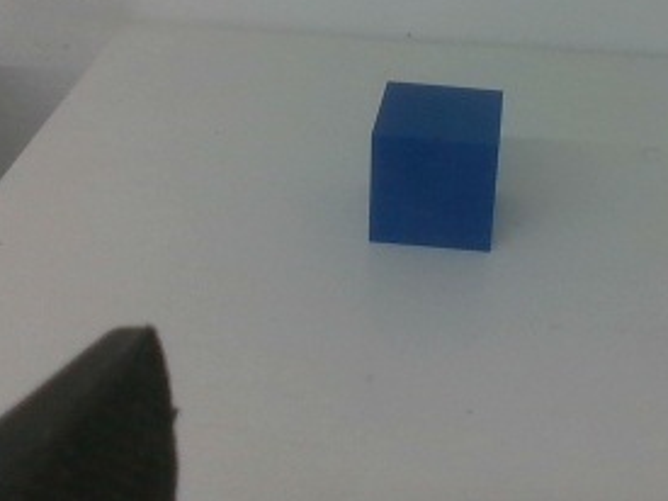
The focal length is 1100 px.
From the image, the width of the blue cube is estimated at fifty-two millimetres.
